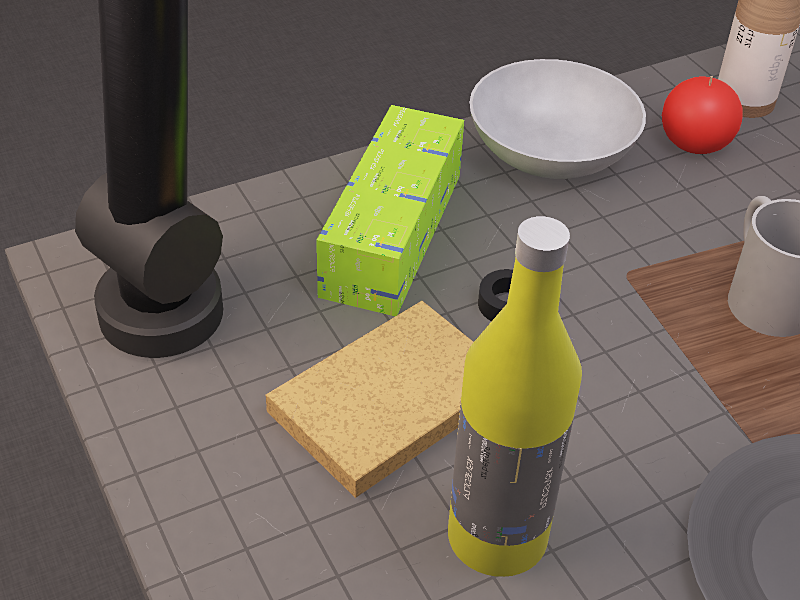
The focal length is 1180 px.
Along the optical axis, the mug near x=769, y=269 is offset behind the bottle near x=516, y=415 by 26.9 cm.
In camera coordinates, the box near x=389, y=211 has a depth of 105.3 cm.
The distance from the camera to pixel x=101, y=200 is 96.0 cm.
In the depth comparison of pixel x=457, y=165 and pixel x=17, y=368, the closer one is pixel x=457, y=165.
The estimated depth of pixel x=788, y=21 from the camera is 121.5 cm.
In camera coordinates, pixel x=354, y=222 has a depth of 104.1 cm.
